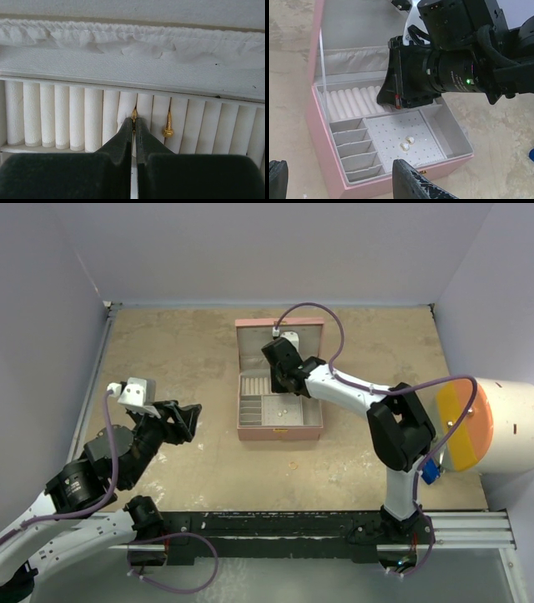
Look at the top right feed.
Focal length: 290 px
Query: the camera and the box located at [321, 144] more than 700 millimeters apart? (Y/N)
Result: N
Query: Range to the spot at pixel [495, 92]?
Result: 339 millimeters
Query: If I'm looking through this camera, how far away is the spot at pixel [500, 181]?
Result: 587 millimeters
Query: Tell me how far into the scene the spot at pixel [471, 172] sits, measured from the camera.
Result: 571 millimeters
